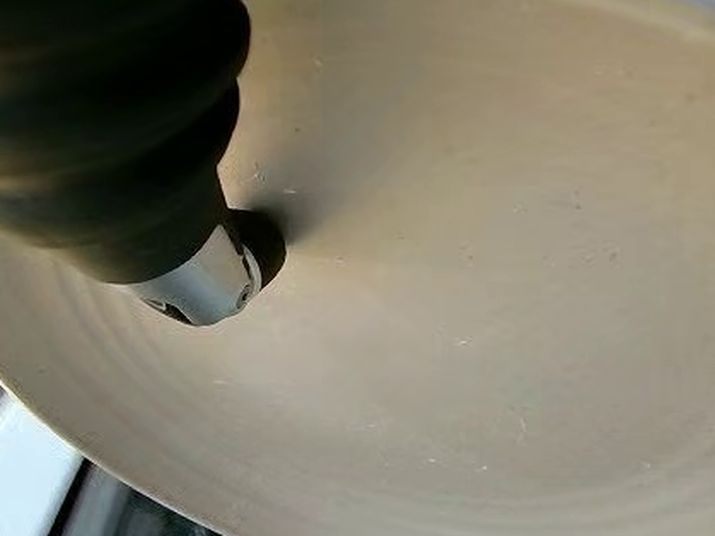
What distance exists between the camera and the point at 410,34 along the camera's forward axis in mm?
73

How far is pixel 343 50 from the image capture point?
0.08 metres

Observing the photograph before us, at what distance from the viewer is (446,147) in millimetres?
94

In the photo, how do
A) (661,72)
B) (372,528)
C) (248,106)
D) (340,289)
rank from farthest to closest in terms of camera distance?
(372,528) → (340,289) → (248,106) → (661,72)

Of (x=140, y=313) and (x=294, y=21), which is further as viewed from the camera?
(x=140, y=313)

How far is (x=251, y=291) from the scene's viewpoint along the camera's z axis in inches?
4.39

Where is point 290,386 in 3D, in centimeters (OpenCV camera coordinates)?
(-2.1, 3.8, 16.7)

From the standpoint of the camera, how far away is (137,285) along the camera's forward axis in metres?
0.09

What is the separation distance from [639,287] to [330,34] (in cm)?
7.6

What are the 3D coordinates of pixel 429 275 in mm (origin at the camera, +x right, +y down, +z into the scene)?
(16, 2, 126)

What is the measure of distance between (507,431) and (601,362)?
0.130 ft

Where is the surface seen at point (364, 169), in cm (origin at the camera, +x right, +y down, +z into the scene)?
(0.1, -1.9, 10.4)

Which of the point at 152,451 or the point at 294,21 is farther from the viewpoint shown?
the point at 152,451

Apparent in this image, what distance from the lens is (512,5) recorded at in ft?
0.21

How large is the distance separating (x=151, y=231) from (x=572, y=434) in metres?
0.13

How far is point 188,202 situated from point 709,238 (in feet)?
0.27

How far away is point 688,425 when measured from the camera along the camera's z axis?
13.3 centimetres

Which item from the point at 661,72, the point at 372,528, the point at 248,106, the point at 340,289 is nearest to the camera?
the point at 661,72

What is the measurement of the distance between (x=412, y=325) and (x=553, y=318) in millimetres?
33

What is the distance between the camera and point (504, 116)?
8.5cm

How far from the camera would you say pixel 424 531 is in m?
0.20

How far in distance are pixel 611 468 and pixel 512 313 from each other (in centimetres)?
6.0
